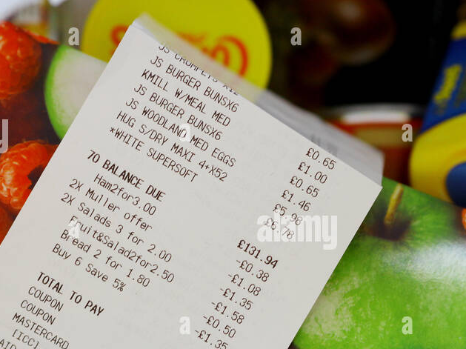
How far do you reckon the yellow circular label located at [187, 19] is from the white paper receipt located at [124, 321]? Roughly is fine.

A straight line from the yellow circular label located at [187, 19] to the white paper receipt located at [124, 321] would be 114 mm long.

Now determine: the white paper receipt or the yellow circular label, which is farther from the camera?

Checking the white paper receipt against the yellow circular label, the farther from the camera turns out to be the yellow circular label.

